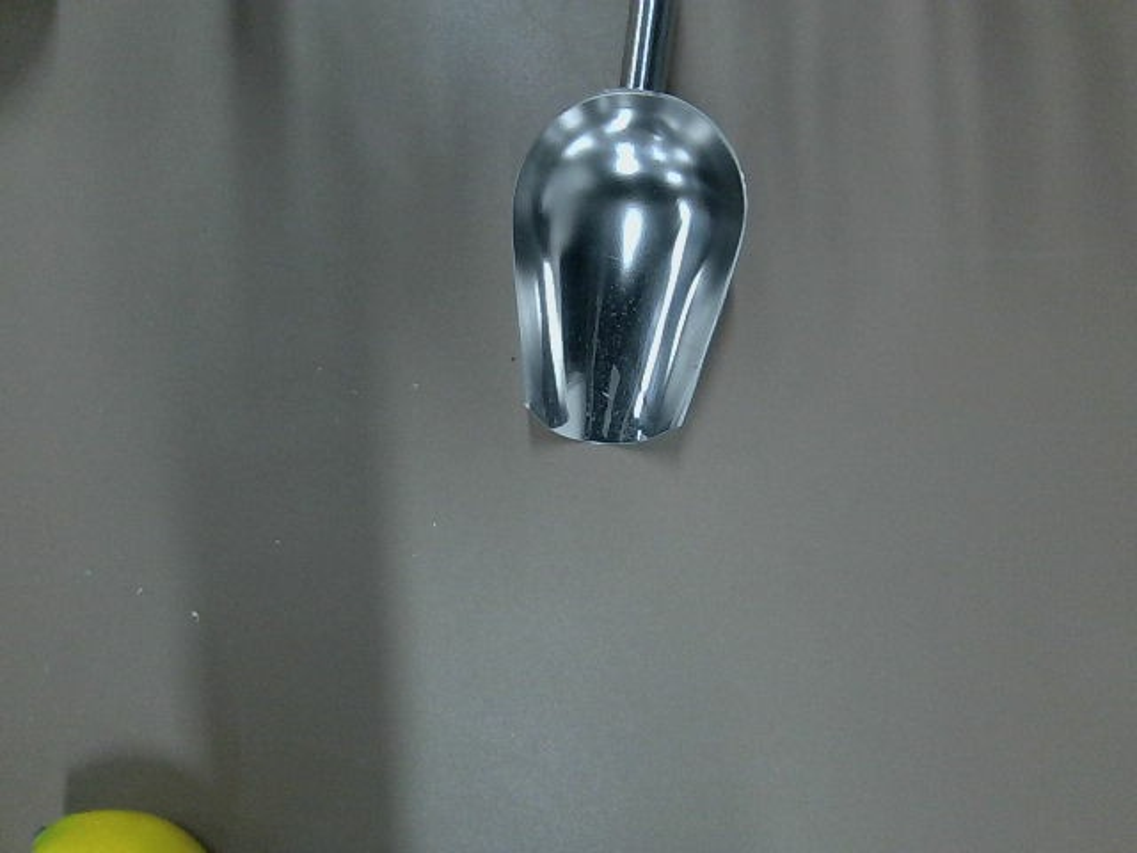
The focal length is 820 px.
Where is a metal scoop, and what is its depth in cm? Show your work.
Pixel: (629, 199)
Edges: (514, 221), (743, 221)
Span in pixels = 743 − 514 = 229 px
Real span ≈ 9.4 cm
Depth = focal length × real span ÷ span in pixels = 820 × 9.4 ÷ 229 = 33.7 cm
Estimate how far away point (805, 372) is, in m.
0.38
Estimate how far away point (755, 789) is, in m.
0.38
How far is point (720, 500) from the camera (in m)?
0.38
